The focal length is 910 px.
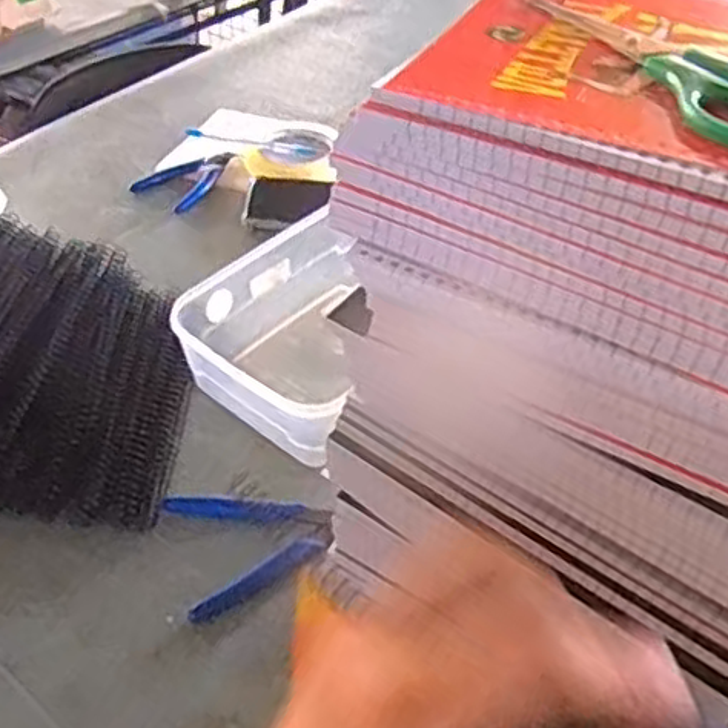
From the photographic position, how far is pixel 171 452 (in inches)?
24.84

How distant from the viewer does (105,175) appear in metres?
0.949

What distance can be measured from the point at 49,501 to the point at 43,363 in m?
0.105

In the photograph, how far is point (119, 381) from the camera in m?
0.655

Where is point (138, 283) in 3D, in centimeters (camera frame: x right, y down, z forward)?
(-18.4, -6.7, 72.1)

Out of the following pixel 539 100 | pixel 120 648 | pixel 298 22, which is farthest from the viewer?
pixel 298 22

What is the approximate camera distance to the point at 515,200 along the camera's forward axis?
0.310 metres

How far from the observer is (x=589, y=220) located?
0.300 meters

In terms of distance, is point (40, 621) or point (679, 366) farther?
point (40, 621)

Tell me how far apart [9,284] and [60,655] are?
0.291m

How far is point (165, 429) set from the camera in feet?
2.097

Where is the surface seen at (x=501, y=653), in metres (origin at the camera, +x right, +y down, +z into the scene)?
(0.030, 0.065, 0.229)

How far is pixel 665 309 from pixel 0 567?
0.442 metres

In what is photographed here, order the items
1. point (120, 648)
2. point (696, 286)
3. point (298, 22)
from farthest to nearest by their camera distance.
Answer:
point (298, 22)
point (120, 648)
point (696, 286)

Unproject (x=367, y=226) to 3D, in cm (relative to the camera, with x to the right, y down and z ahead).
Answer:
(0.1, -5.4, 34.8)

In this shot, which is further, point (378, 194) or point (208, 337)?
point (208, 337)

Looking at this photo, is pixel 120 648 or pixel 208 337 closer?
pixel 120 648

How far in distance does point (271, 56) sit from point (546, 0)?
801 millimetres

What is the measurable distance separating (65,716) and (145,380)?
0.236 m

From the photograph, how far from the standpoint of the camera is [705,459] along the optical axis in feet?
1.114

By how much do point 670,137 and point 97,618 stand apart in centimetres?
41.9

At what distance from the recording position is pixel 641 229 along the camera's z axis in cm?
29.4

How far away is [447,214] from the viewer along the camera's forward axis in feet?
1.074
